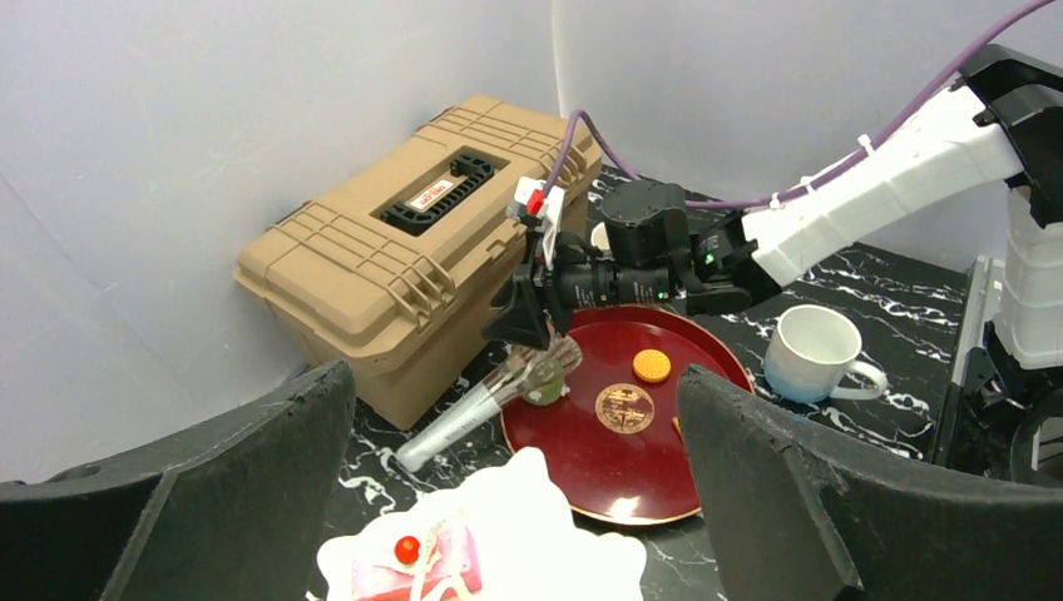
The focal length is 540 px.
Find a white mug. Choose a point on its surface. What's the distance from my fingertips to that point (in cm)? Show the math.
Where the fingertips would meet: at (512, 370), depth: about 14.9 cm
White mug: at (817, 343), depth: about 62.1 cm
Forward = object depth - fingertip depth = 62.1 - 14.9 = 47.2 cm
Right of the fingertips: about 34.4 cm
Down from the fingertips: about 2.6 cm
Distance = sqrt(forward^2 + right^2 + down^2) = sqrt(47.2^2 + 34.4^2 + 2.6^2) = 58.5 cm
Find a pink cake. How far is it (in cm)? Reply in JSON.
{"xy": [440, 541], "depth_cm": 29.0}
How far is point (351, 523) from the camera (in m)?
0.594
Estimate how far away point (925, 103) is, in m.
0.393
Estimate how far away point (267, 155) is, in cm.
62.8
